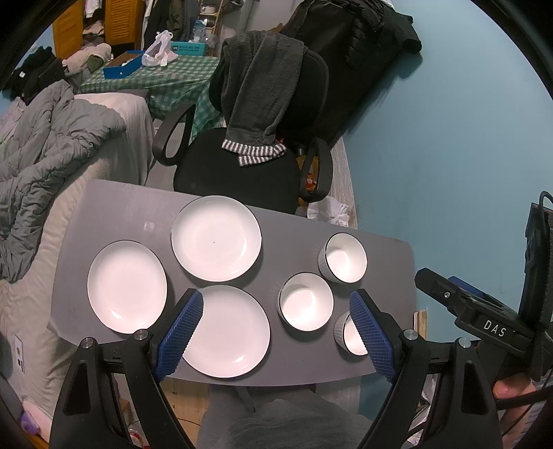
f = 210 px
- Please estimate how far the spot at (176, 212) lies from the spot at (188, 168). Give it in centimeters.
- It's about 35.4 centimeters.
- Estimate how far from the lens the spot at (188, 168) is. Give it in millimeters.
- Close to 683 millimeters.
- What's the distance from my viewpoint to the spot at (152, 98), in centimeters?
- Roughly 106.5 centimeters from the viewpoint.
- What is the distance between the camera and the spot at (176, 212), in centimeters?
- The camera is 40.2 centimeters from the spot at (176, 212).
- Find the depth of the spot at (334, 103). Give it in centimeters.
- Close to 89.2 centimeters.
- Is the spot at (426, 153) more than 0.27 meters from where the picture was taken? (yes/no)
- Yes
